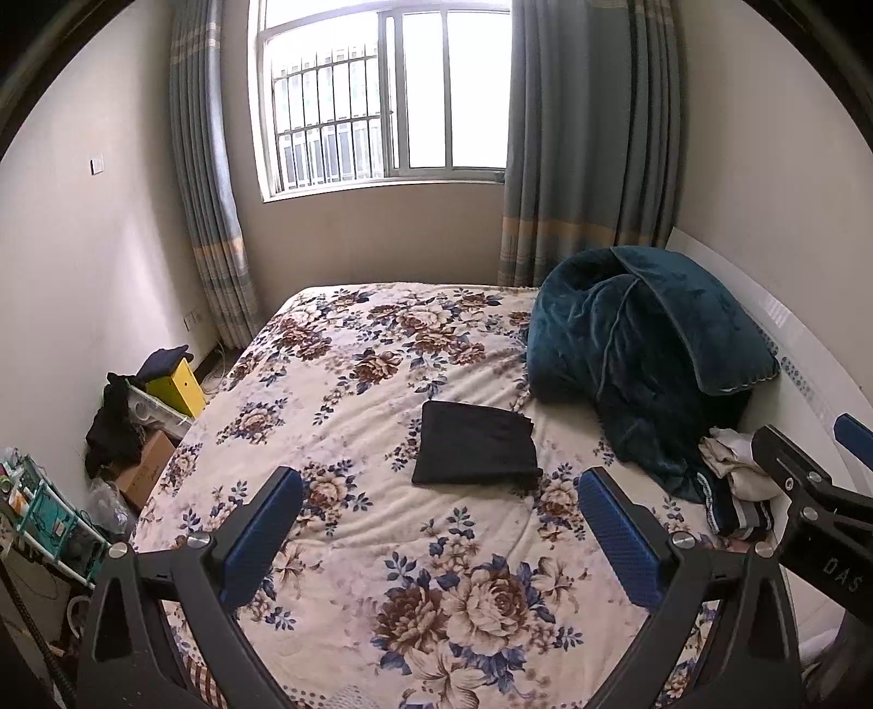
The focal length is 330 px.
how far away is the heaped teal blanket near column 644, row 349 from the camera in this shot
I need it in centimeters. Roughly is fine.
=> 83 cm.
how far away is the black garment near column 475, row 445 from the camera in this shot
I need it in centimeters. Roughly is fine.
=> 82 cm.
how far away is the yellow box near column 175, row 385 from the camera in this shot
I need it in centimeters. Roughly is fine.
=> 120 cm.
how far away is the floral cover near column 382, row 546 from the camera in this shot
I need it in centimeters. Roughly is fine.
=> 63 cm.
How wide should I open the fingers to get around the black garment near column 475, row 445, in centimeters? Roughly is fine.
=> 30 cm.
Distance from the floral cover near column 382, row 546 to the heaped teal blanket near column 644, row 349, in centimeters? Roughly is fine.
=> 86 cm.
